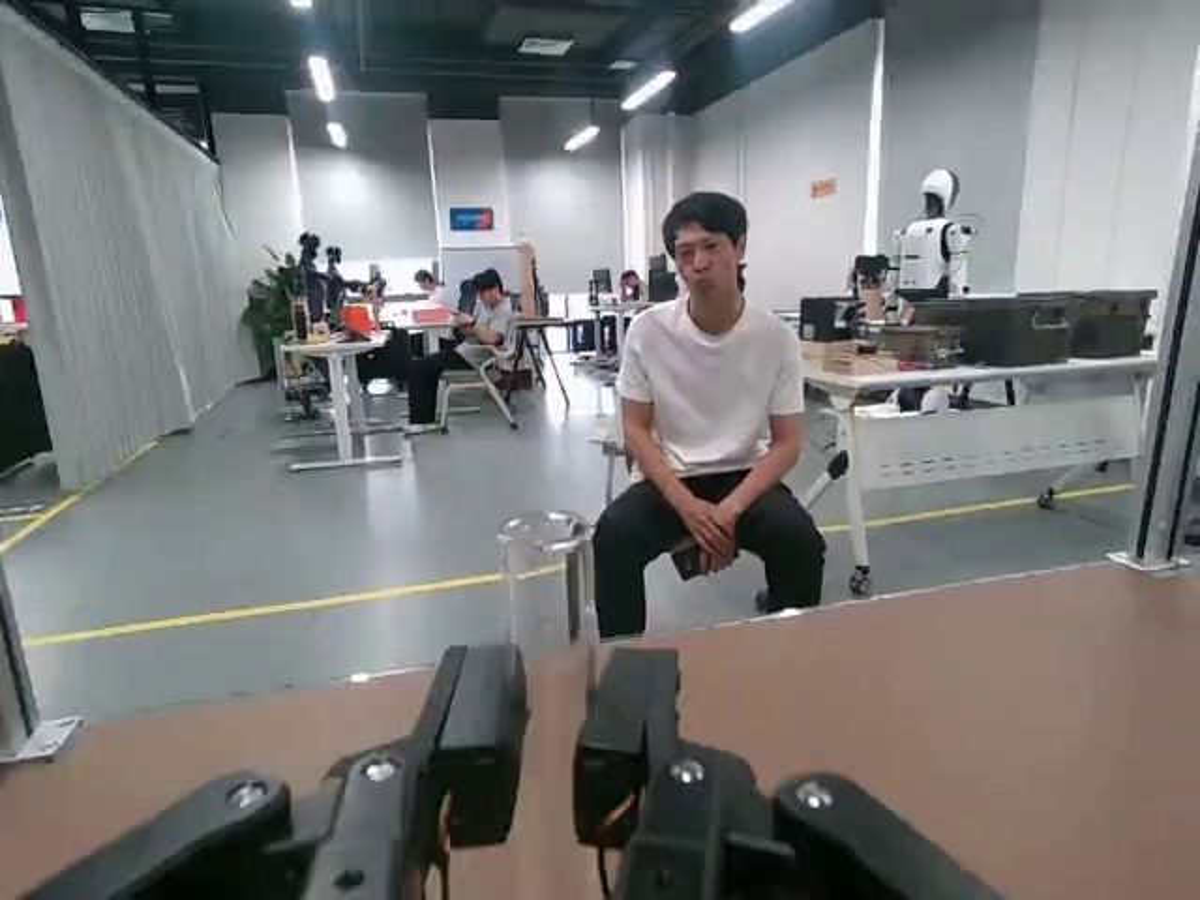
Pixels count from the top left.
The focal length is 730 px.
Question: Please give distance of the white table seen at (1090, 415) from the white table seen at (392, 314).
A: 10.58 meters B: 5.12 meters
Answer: B: 5.12 meters

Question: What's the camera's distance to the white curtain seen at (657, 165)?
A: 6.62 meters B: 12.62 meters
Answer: A: 6.62 meters

